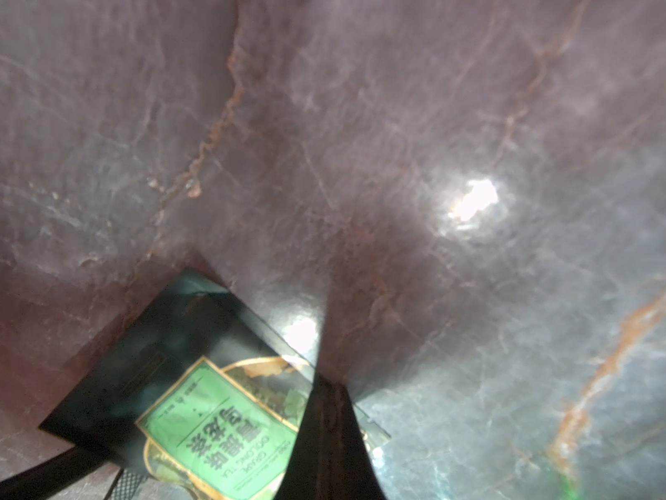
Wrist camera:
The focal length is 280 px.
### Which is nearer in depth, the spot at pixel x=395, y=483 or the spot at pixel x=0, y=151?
It's the spot at pixel x=0, y=151.

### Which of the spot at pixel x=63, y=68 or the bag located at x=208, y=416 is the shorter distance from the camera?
The spot at pixel x=63, y=68 is in front.

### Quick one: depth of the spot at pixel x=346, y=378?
92 millimetres from the camera.

